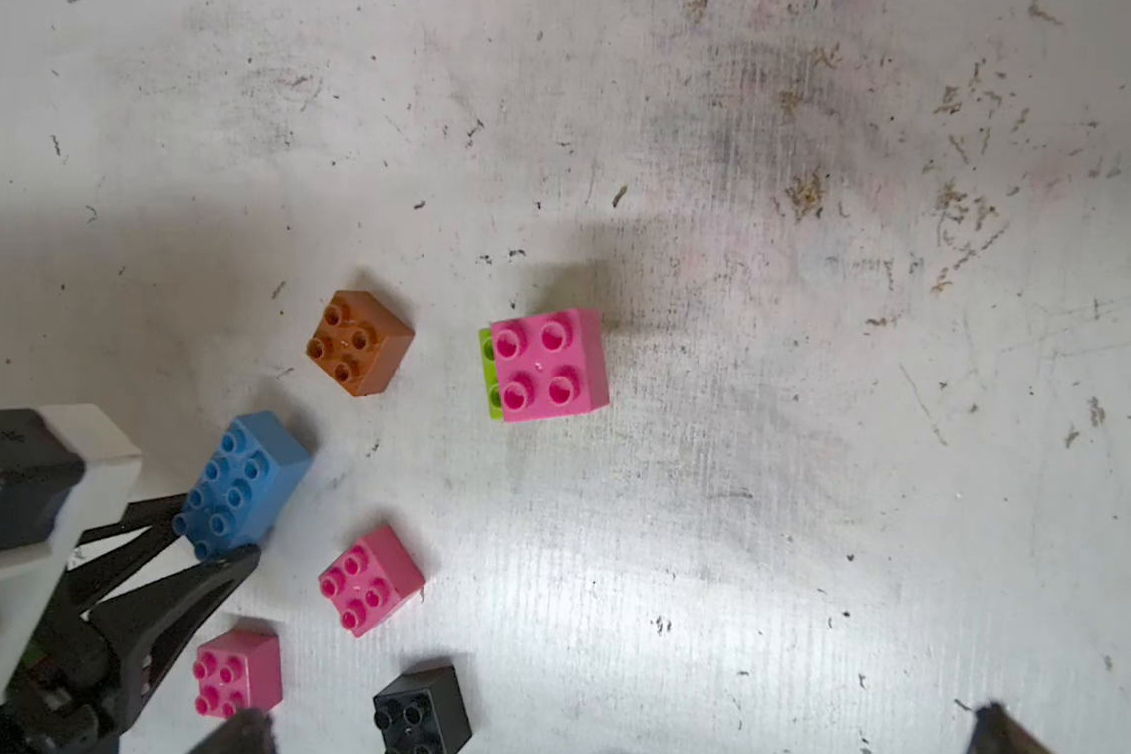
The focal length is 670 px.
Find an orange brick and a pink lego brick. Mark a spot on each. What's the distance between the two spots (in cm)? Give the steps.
Orange brick: at (360, 341), depth: about 28.5 cm
Pink lego brick: at (553, 377), depth: about 21.4 cm
Difference in the image plane: about 9.1 cm
Depth difference = 28.5 - 21.4 = 7.1 cm
Distance = sqrt(difference in the image plane^2 + depth difference^2) = sqrt(9.1^2 + 7.1^2) = 11.5 cm
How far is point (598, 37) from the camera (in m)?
0.27
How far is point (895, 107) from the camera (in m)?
0.23
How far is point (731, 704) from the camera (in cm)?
26.6
